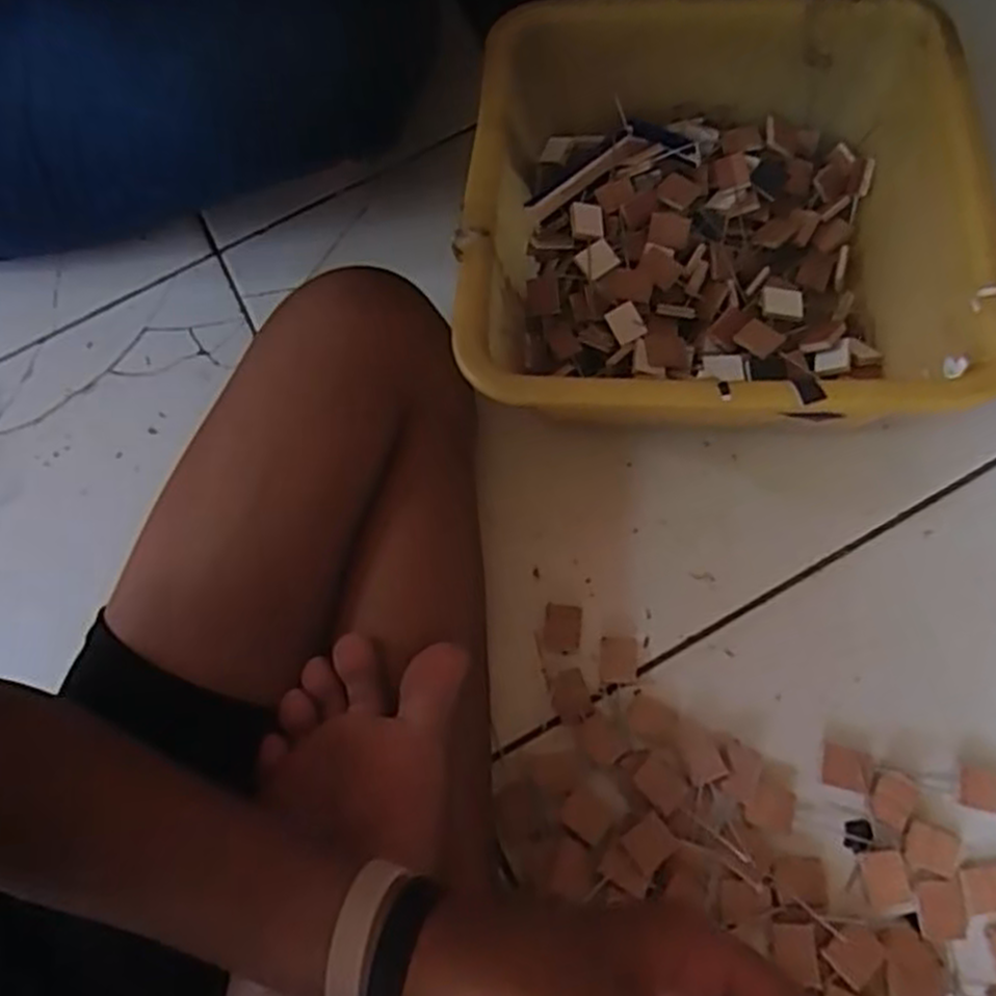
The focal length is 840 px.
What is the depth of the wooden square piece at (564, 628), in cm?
46.9
